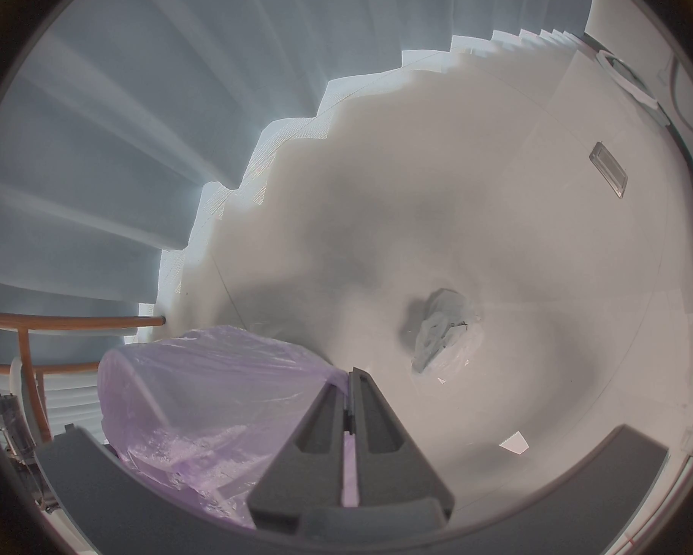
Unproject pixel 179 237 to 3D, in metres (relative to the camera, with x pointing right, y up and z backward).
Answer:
(-0.356, 0.085, -0.340)

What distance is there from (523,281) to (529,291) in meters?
0.019

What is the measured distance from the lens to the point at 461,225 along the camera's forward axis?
26.5 cm

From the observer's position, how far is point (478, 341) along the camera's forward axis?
8.12 inches

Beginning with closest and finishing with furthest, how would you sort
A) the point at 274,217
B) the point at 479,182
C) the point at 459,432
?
the point at 459,432, the point at 479,182, the point at 274,217

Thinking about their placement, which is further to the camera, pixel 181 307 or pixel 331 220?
pixel 181 307

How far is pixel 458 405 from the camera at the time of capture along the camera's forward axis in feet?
0.754

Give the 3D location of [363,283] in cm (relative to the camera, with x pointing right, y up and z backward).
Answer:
(2.6, -0.8, -29.2)

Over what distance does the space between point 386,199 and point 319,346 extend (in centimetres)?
25.6

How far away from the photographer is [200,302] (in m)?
0.382

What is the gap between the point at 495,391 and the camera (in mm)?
218

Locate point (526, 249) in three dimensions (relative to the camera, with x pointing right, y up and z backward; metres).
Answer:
(0.276, 0.043, -0.233)

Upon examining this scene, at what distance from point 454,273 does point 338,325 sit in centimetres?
18.6

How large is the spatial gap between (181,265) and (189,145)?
32.1 centimetres

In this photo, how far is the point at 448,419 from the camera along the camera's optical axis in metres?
0.230

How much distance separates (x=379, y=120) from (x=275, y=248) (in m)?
0.328

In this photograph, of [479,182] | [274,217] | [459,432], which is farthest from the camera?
[274,217]

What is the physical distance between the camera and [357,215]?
310mm

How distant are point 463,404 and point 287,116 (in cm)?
61.3

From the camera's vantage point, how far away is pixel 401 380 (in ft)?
0.846

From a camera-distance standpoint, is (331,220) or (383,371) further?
(331,220)

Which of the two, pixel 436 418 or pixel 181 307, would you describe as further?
pixel 181 307

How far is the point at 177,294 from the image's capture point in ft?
1.352
